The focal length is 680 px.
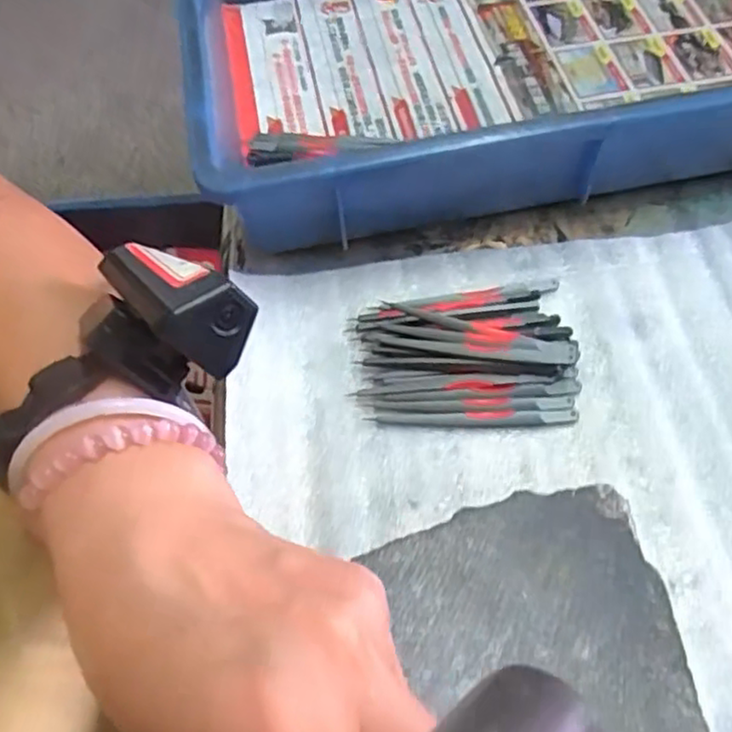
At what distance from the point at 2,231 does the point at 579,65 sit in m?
0.401

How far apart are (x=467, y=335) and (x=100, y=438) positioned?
0.200 metres

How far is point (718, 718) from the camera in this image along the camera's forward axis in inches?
10.81

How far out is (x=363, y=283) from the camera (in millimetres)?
397

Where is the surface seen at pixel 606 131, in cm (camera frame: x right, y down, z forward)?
(12.9, -12.6, 35.2)

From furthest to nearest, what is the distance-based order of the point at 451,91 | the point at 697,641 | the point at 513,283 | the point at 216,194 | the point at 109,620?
the point at 451,91 > the point at 513,283 > the point at 216,194 > the point at 697,641 > the point at 109,620

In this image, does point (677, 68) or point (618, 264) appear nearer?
point (618, 264)

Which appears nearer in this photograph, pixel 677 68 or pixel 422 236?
pixel 422 236

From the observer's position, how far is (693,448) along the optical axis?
0.332 m

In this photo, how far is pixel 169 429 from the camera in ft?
0.745

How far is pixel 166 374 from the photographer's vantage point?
24.4 cm

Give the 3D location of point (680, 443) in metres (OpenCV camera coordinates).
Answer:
(0.159, 0.038, 0.334)

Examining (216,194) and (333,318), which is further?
(333,318)

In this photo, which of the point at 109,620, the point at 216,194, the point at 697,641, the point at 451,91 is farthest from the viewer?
the point at 451,91

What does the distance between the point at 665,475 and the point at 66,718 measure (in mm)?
274

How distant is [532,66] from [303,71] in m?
0.168

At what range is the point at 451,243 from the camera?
0.410m

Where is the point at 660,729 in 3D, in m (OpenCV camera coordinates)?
(0.100, 0.122, 0.227)

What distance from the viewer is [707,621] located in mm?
293

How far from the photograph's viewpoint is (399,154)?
34.3 cm

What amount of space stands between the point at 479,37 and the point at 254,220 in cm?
26.2

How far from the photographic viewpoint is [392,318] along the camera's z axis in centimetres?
37.3

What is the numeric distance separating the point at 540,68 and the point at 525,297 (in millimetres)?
207
